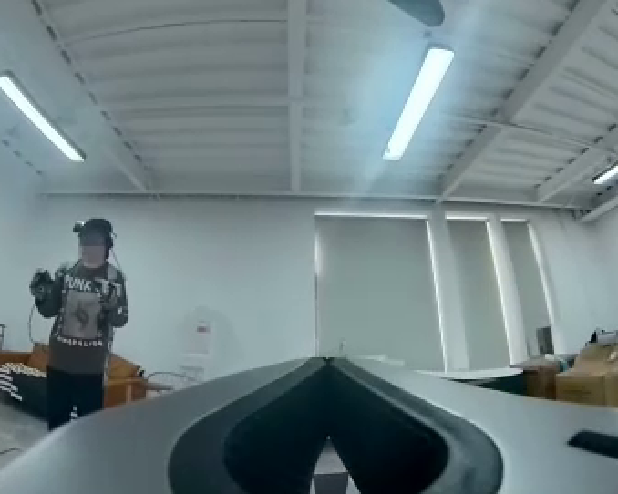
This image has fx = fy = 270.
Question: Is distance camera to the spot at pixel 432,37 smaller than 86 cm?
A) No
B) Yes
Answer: A)

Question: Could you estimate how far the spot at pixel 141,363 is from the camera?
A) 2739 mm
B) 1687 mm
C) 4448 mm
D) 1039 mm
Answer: A)

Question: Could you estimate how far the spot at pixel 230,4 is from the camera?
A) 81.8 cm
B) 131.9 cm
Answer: B)

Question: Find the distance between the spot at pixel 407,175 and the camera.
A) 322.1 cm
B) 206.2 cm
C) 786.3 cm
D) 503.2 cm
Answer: A)

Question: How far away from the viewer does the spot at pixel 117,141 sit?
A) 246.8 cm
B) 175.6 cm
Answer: A)

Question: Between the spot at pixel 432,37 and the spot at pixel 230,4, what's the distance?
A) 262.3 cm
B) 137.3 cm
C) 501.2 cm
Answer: B)

